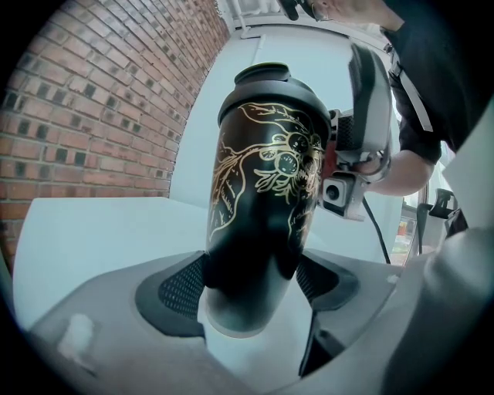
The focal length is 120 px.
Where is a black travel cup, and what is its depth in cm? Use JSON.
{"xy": [273, 123], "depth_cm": 6.7}
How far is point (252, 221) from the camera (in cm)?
7.2
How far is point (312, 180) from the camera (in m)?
0.08
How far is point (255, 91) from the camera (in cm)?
6.7
